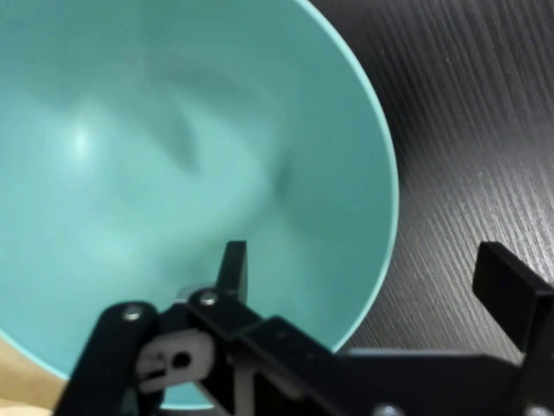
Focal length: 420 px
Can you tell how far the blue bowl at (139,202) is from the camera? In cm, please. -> 21.5 centimetres.
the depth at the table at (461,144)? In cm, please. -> 19.7 centimetres.
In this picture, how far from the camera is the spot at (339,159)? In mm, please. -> 167 millimetres.
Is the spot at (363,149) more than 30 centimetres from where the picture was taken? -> No.
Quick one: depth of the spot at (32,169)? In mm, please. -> 182 millimetres.
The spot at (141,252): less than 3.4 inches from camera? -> No.
